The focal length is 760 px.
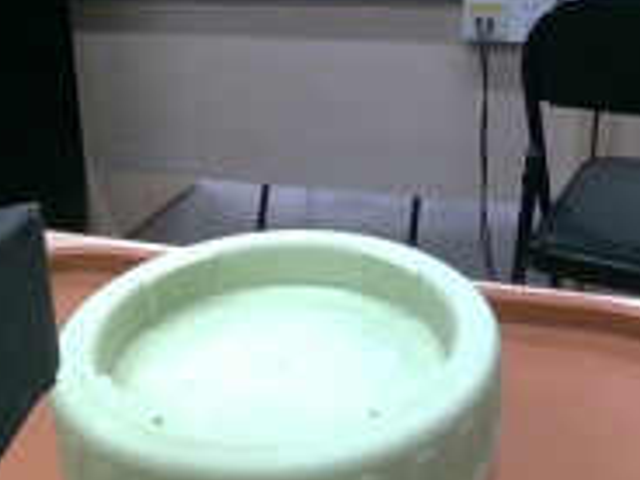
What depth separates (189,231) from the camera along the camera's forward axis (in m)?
1.935

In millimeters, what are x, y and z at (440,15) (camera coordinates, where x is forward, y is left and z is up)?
(1414, -232, 431)

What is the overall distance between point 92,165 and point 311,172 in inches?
22.68

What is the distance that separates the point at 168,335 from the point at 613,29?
82.0 cm

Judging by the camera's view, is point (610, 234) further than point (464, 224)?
No

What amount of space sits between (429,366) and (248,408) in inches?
1.28

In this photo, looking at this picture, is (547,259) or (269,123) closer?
(547,259)

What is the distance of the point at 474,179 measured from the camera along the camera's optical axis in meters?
1.511

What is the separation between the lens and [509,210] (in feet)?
5.529

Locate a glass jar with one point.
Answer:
(283, 408)

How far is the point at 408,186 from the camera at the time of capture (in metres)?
1.570

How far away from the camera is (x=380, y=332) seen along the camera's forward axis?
14.6 centimetres

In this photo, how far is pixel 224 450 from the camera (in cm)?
10.4

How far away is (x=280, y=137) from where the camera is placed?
1637 mm

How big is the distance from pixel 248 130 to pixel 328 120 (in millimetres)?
193

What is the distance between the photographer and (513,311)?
261mm

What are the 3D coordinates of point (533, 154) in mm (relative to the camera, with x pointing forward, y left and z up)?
(1051, -304, 121)

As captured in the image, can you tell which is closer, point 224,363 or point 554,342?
point 224,363
